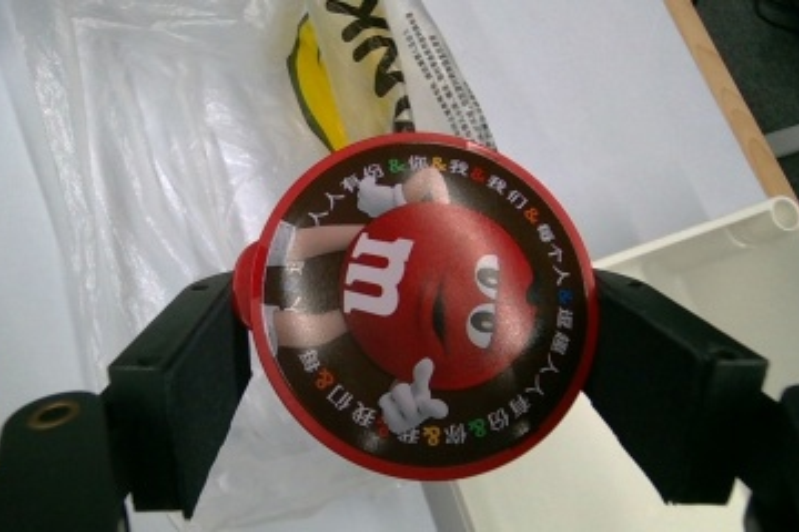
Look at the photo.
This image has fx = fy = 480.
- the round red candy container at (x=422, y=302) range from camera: 8.3 cm.
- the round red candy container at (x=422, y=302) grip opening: 5.9 cm.
